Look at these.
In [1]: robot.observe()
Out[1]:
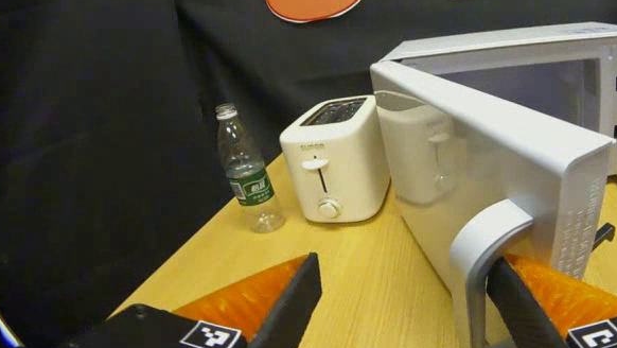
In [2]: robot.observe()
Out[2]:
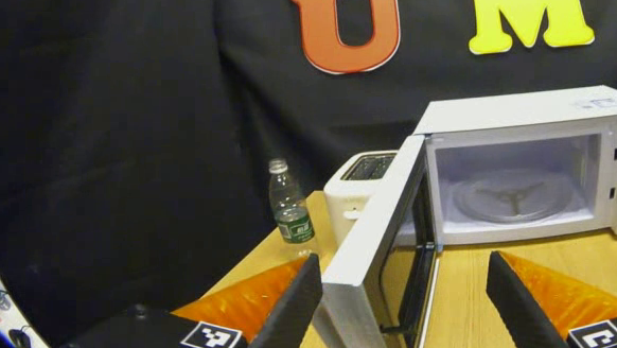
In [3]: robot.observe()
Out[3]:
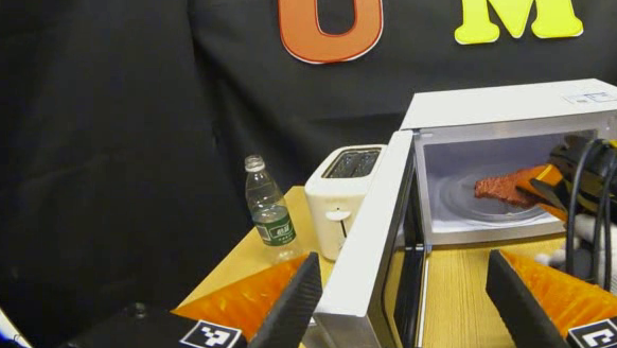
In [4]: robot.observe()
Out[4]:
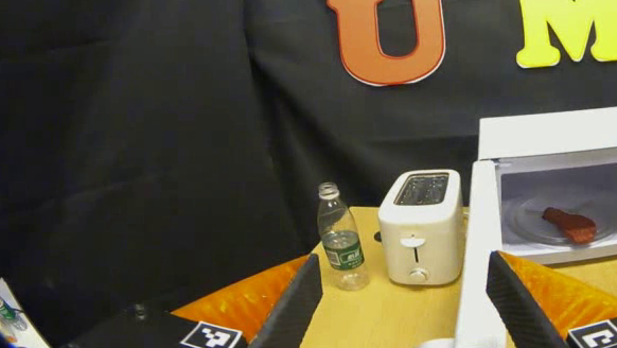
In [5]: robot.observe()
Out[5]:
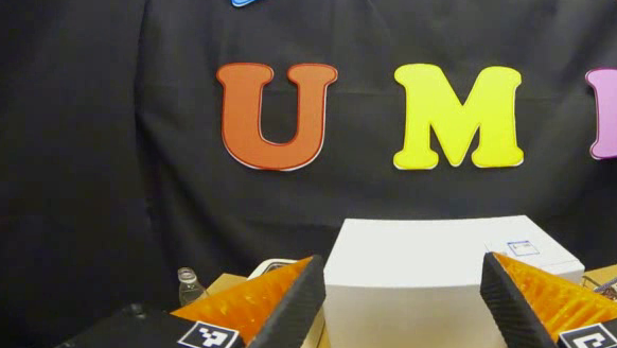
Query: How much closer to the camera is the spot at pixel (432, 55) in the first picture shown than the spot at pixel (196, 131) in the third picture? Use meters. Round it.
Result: 0.50 metres
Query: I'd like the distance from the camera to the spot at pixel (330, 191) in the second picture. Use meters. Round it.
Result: ~0.52 metres
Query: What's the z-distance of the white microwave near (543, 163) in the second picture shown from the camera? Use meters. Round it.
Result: ~0.56 metres
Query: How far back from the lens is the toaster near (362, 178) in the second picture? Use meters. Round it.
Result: ~0.53 metres
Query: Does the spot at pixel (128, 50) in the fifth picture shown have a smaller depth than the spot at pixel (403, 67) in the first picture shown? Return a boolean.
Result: false
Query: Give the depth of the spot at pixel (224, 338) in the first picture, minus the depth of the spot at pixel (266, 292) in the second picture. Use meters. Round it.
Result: -0.04 metres
